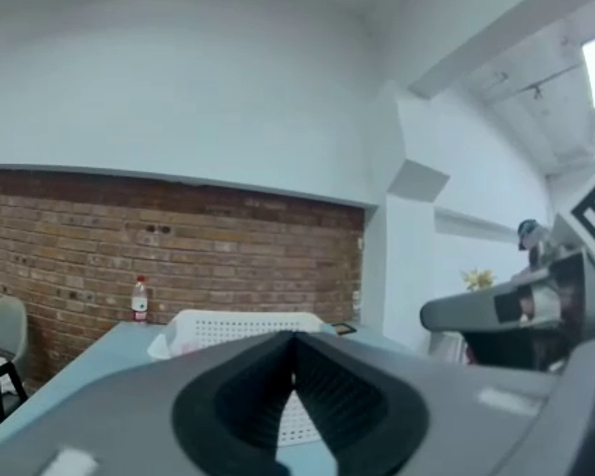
<question>Report the depth value at the spot at (x=321, y=287). Report lengths in inches. Just the number.</question>
<answer>44</answer>
<question>In this picture, how far from the camera is the basket at pixel (x=237, y=328), in inches? Just the number.</question>
<answer>21</answer>
<question>the spot at (x=179, y=258) further than 10 inches from cam
(yes/no)</question>
<answer>Yes.</answer>
<question>I'm trying to figure out if the spot at (x=403, y=340) or the spot at (x=482, y=228) is closer to the camera. Which?</question>
<answer>spot at (x=403, y=340)</answer>
<question>Say how far the spot at (x=482, y=228) is from the basket at pixel (x=237, y=328). Report lengths in inches. Just the number.</question>
<answer>98</answer>
<question>Find the depth of the spot at (x=119, y=363). Report lengths in inches. Just the number.</question>
<answer>19</answer>
